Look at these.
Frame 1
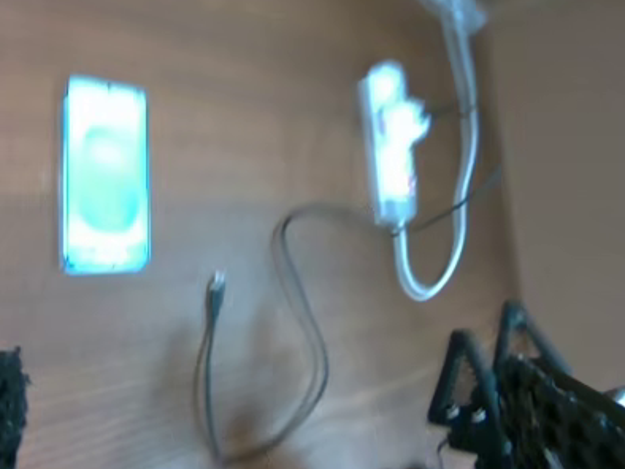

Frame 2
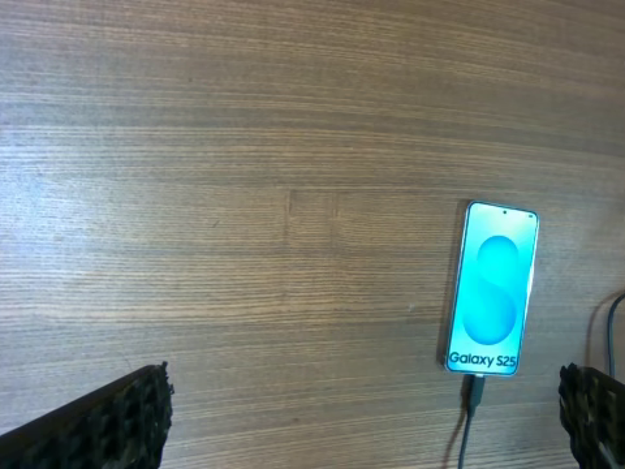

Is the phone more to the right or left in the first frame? left
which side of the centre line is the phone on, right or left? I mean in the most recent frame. right
